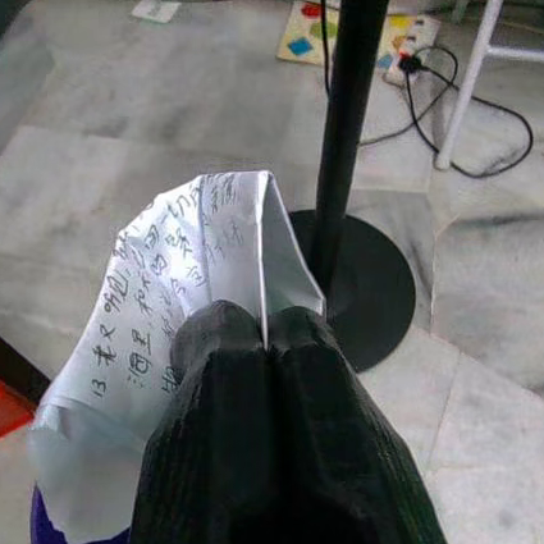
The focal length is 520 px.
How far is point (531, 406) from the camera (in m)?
0.70
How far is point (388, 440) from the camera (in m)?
0.06
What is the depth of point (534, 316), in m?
0.76
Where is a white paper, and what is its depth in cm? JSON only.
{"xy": [214, 240], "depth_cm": 11.8}
